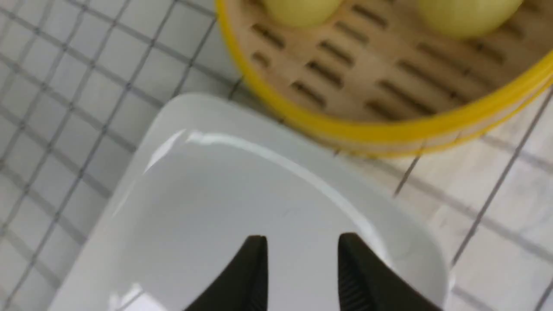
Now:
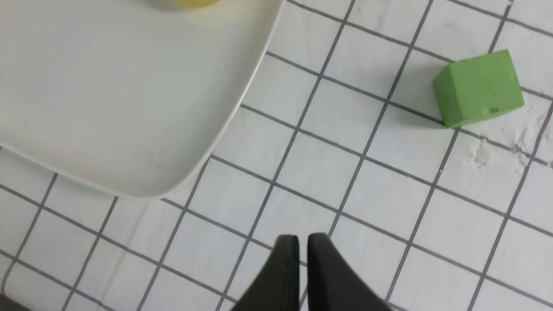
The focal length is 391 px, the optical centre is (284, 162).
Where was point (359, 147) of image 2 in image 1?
out of view
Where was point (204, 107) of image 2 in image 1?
out of view
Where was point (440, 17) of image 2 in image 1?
out of view
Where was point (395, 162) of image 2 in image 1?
out of view
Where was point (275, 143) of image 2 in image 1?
out of view
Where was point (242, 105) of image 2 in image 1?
out of view
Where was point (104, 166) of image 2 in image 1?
out of view
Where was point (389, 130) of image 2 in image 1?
out of view
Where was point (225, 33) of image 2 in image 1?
out of view
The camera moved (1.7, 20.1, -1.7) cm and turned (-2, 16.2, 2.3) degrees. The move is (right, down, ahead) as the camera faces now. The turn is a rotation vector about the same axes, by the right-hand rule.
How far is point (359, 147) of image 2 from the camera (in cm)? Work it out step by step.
Same point in image 1: out of view, so can't triangulate
Depth by eye ≈ 26.5 cm
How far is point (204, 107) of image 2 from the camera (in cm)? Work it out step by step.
Same point in image 1: out of view, so can't triangulate
Depth by eye ≈ 27.1 cm
